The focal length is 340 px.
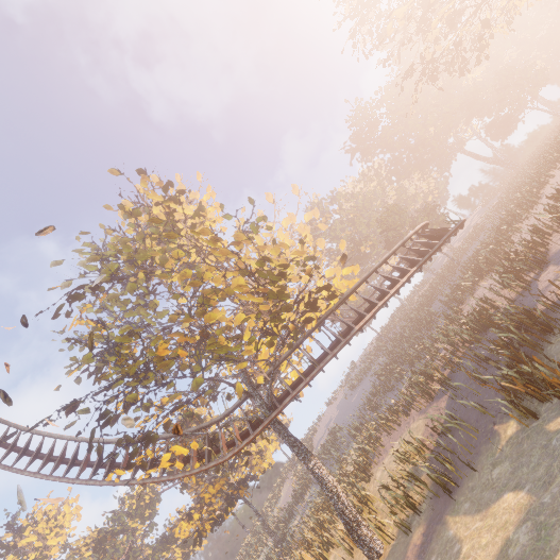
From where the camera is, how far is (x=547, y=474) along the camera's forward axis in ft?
25.8

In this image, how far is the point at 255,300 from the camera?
1324 cm

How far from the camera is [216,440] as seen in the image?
19.4 meters

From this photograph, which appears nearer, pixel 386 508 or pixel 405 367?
pixel 386 508

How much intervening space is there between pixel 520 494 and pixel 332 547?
1560 centimetres

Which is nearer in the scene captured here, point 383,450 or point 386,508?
point 386,508

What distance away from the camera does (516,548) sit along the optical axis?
22.5ft

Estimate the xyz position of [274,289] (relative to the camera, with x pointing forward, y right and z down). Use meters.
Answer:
(14.39, -0.28, 0.37)

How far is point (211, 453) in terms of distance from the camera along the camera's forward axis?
16857 mm

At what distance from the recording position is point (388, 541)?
13.8m

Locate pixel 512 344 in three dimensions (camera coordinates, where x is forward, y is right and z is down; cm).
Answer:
(1408, 908, 251)

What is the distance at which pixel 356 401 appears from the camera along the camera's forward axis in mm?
47585

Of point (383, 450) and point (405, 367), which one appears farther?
point (405, 367)

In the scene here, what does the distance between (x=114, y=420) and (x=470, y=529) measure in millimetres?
12212

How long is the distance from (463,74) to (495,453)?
34981 millimetres

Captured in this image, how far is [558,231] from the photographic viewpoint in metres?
17.7

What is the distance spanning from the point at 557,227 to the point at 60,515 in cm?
7894

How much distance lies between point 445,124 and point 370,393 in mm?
49398

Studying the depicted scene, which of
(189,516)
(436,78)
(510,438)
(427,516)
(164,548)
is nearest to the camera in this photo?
(510,438)

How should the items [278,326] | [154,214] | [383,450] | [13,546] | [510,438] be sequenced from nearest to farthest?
[510,438], [278,326], [154,214], [383,450], [13,546]

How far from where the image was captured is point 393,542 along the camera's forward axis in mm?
13253

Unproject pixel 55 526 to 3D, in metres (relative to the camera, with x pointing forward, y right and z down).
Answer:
(55.36, -37.35, 40.75)

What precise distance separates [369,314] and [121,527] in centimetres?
5020
